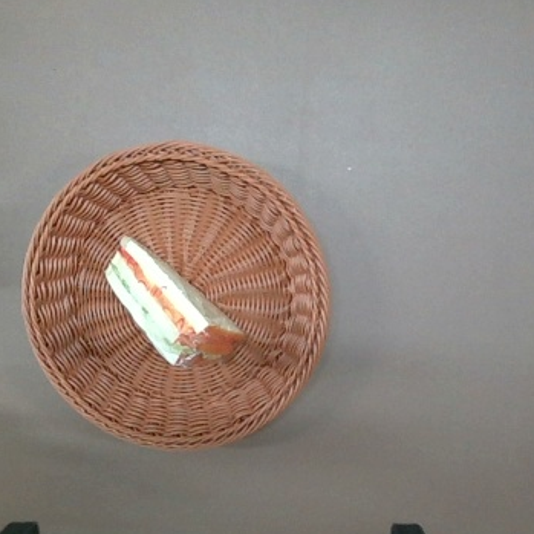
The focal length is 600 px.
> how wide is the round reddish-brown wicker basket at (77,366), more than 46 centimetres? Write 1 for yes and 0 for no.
0
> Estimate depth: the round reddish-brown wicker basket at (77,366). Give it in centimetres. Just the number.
60.4
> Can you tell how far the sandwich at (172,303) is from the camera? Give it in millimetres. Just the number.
515
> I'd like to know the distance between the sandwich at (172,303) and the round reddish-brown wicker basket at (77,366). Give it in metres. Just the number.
0.154
